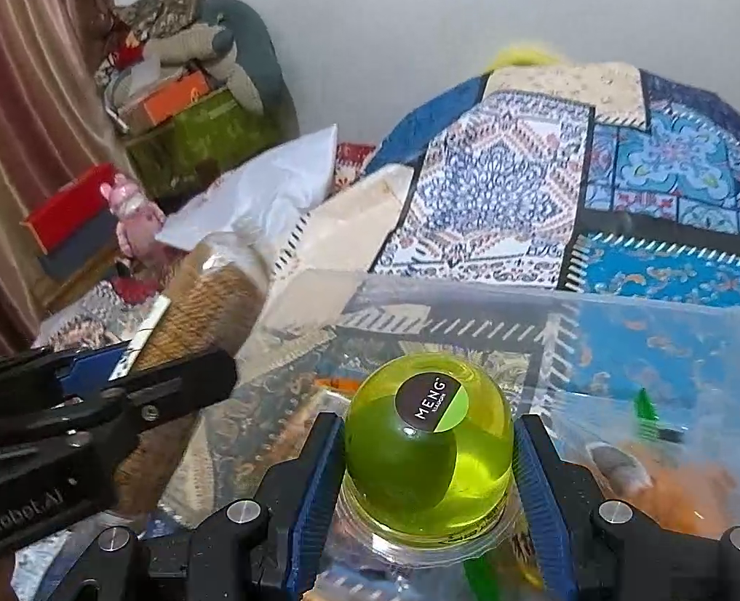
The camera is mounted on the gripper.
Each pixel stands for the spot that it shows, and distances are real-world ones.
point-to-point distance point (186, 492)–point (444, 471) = 23.8 centimetres.
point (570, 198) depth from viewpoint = 39.7 centimetres.
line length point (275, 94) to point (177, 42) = 45.4 centimetres.
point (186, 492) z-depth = 26.5 centimetres.
